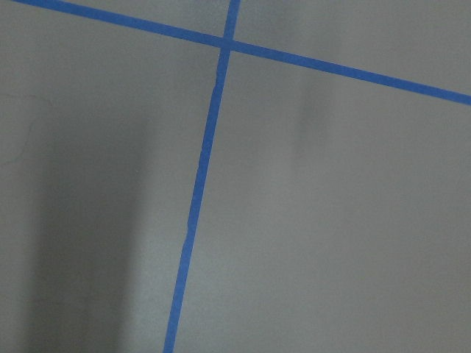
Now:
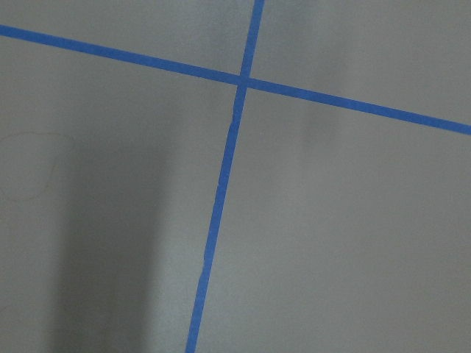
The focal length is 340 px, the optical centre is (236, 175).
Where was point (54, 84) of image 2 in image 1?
[28, 45]
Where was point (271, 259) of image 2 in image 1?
[256, 228]
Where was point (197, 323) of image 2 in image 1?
[180, 293]
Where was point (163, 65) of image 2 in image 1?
[143, 26]
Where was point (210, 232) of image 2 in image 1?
[193, 199]
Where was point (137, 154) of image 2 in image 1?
[117, 119]
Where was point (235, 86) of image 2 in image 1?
[218, 49]
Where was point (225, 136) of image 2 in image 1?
[208, 101]
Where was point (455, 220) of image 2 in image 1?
[440, 189]
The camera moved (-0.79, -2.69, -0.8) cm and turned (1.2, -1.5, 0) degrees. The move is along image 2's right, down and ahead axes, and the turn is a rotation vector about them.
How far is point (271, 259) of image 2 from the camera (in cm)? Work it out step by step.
Same point in image 1: (256, 228)
Lens distortion: small
With the camera's turn undone = (256, 228) rotated by (-1.2, 1.5, 0) degrees = (265, 235)
Shift in y = 235 − 259 = -24 px
Pixels from centre = 235 − 175 = 60 px
Depth = (focal length × move down − pixels from centre × move ahead) ÷ shift = (340 × (-2.69) − 60 × (-0.8)) ÷ (-24) = (-914.6 − (-48)) ÷ (-24) = -866.6 ÷ (-24) = 36.1 cm
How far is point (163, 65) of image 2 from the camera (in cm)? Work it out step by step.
Same point in image 1: (143, 26)
Lens distortion: small
With the camera's turn undone = (143, 26) rotated by (-1.2, 1.5, 0) degrees = (153, 35)
Shift in y = 35 − 65 = -30 px
Pixels from centre = 35 − 175 = -140 px
Depth = (focal length × move down − pixels from centre × move ahead) ÷ shift = (340 × (-2.69) − (-140) × (-0.8)) ÷ (-30) = (-914.6 − 112) ÷ (-30) = -1026.6 ÷ (-30) = 34.2 cm
